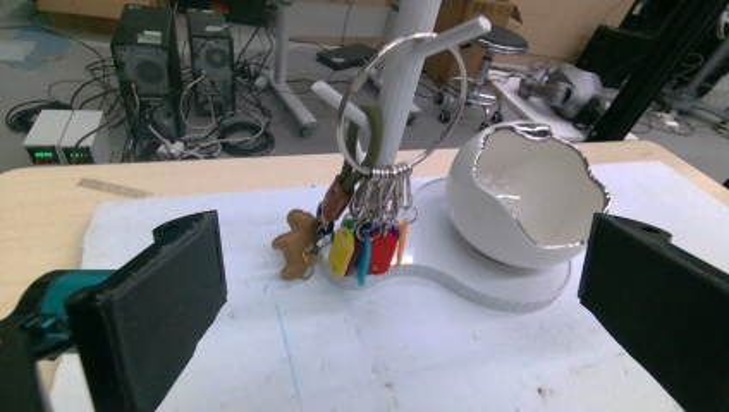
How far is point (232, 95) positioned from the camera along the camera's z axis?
155.4 cm

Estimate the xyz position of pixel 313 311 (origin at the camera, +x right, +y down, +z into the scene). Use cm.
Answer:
(-3.9, 8.0, 28.4)

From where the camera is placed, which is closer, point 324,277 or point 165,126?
point 324,277

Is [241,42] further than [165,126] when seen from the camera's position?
Yes

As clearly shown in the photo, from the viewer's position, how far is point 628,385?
0.290 metres

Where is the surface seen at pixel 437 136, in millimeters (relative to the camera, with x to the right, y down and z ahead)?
(363, -348, 1863)

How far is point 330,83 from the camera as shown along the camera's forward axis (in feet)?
6.816

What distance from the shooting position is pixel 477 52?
203.8 cm

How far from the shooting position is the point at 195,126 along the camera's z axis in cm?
147.4

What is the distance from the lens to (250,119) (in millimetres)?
1593

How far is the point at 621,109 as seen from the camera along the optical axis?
1.306 m

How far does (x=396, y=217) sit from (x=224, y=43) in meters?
1.428

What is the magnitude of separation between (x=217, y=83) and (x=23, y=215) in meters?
1.336

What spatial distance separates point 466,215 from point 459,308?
0.256 feet

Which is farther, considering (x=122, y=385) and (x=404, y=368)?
(x=404, y=368)

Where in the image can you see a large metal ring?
(401, 107)

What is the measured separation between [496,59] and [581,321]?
2.891m

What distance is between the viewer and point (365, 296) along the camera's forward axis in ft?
0.995

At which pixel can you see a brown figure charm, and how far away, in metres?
(294, 246), 0.297 metres
